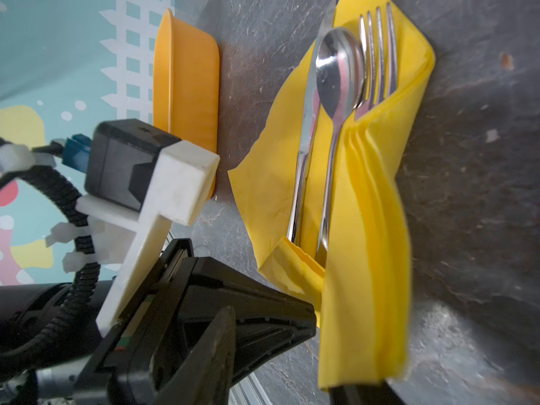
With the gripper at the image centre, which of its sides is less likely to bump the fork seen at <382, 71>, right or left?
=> Left
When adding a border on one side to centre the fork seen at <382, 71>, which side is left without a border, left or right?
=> Left
